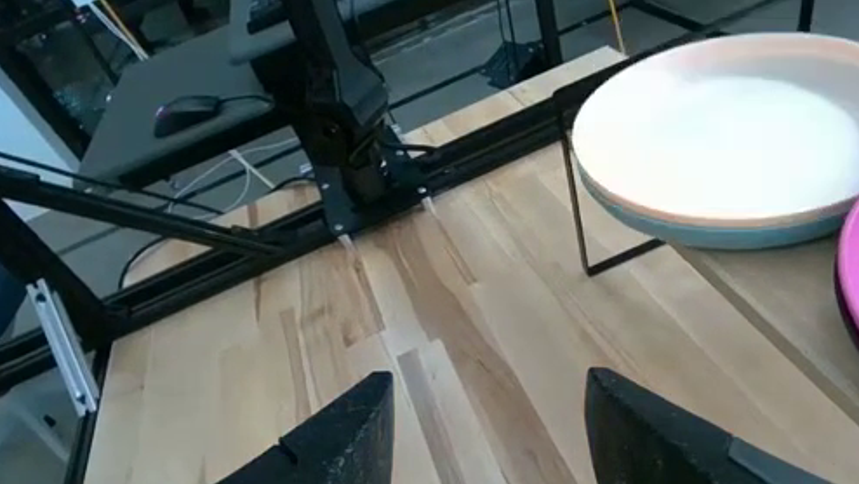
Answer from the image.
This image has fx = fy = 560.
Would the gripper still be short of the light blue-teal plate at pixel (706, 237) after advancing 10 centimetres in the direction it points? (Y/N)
Y.
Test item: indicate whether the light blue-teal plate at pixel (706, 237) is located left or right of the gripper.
right
